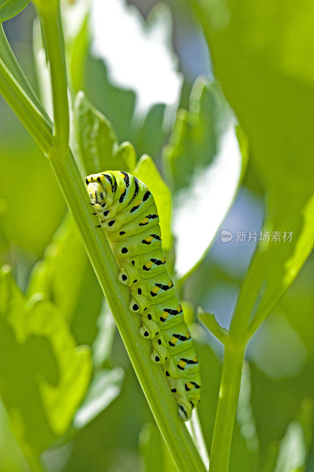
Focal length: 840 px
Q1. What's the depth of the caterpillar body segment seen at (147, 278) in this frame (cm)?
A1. In this image, the depth of the caterpillar body segment seen at (147, 278) is roughly 14.0 cm.

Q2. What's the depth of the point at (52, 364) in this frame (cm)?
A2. In this image, the depth of the point at (52, 364) is roughly 14.3 cm.

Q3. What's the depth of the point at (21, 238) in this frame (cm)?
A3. In this image, the depth of the point at (21, 238) is roughly 17.9 cm.

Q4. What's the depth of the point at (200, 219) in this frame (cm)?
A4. In this image, the depth of the point at (200, 219) is roughly 14.3 cm.

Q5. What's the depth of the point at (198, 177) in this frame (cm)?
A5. In this image, the depth of the point at (198, 177) is roughly 14.7 cm.

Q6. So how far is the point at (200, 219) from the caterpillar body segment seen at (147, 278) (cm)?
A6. The straight-line distance between the point at (200, 219) and the caterpillar body segment seen at (147, 278) is 1.4 cm.

